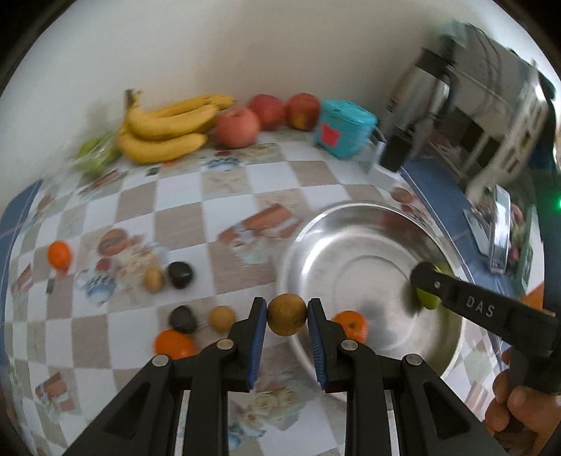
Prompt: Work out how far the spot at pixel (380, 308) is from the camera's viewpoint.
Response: That's 21.9 centimeters.

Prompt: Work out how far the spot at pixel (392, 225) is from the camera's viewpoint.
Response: That's 26.2 centimeters.

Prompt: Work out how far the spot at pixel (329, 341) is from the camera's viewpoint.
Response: That's 8.6 centimeters.

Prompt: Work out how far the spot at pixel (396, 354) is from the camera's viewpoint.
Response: That's 19.2 centimeters.

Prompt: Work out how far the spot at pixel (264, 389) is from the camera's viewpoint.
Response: That's 16.4 centimeters.

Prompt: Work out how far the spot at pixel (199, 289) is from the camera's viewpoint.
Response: That's 20.6 centimeters.

